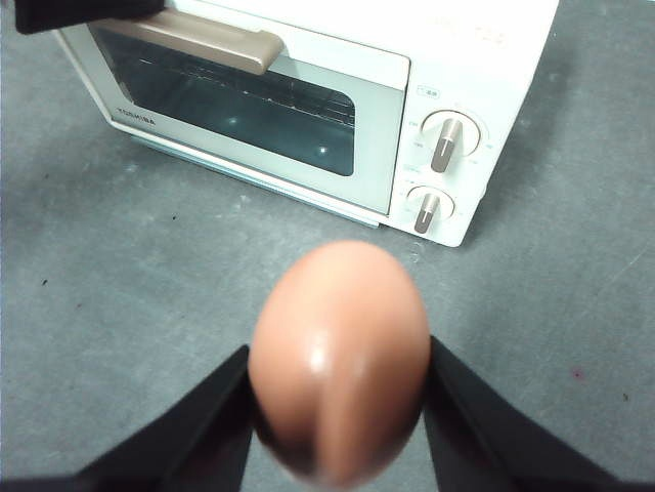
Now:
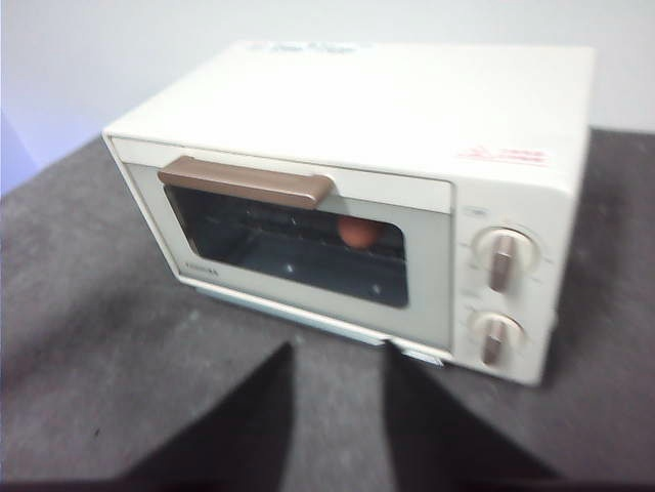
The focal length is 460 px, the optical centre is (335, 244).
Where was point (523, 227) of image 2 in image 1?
[472, 112]
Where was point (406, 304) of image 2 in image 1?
[350, 173]
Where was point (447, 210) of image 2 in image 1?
[401, 87]
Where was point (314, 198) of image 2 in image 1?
[262, 63]
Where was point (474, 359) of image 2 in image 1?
[407, 225]
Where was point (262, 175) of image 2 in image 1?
[202, 27]
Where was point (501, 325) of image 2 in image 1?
[436, 199]
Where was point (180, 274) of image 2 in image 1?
[113, 119]
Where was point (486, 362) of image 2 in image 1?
[417, 230]
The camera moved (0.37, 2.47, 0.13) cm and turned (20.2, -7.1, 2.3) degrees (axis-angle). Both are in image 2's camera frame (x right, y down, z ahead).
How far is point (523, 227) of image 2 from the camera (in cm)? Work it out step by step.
Same point in image 1: (472, 112)
Lens distortion: small
With the camera's turn undone = (472, 112) rotated by (-20.2, 7.1, -2.3) degrees = (528, 269)
Parallax in y = 269 - 227 = 42 px
Pixels from centre = 269 - 244 = 25 px
Depth = (focal length * move down - pixels from centre * move ahead) / parallax = (460 * 2.47 - 25 * 0.13) / 42 = (1136.2 - 3.25) / 42 = 1132.95 / 42 = 27.0 cm
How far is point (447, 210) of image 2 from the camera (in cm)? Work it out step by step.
Same point in image 1: (401, 87)
Lens distortion: small
With the camera's turn undone = (401, 87) rotated by (-20.2, 7.1, -2.3) degrees = (453, 250)
Parallax in y = 250 - 210 = 40 px
Pixels from centre = 250 - 244 = 6 px
Depth = (focal length * move down - pixels from centre * move ahead) / parallax = (460 * 2.47 - 6 * 0.13) / 40 = (1136.2 - 0.78) / 40 = 1135.42 / 40 = 28.4 cm
